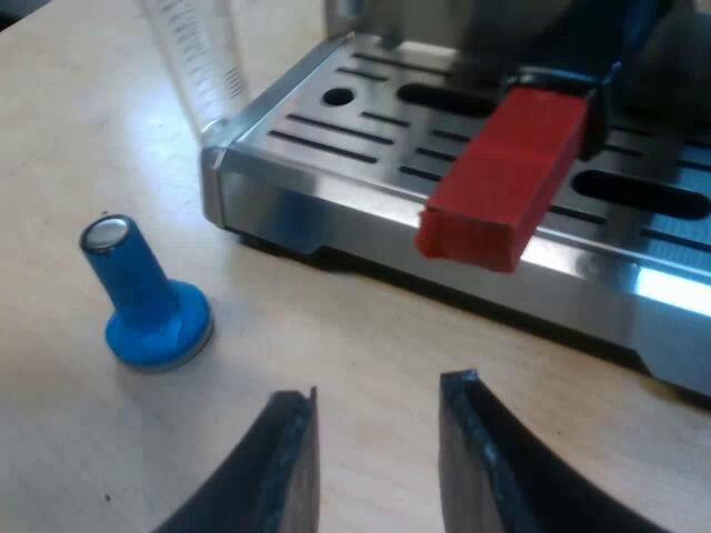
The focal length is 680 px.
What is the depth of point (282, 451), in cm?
9.1
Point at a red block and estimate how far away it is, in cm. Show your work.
Position in the image: (482, 213)
Edge pixels: (462, 153), (549, 201)
Apparent size = sqrt((549 - 462)^2 + (201 - 153)^2) = 99 px
Physical size: about 2.2 cm
Depth = focal length * physical size / apparent size = 680 * 2.2 / 99 = 15.1 cm
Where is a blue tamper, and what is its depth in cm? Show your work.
Position in the image: (159, 327)
Edge pixels: (80, 240), (190, 356)
Apparent size = sqrt((190 - 80)^2 + (356 - 240)^2) = 160 px
Physical size: about 7.3 cm
Depth = focal length * physical size / apparent size = 680 * 7.3 / 160 = 31.0 cm
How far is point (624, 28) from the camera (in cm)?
17.4
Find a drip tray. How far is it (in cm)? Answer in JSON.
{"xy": [337, 160], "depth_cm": 32.9}
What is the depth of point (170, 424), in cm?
30.8
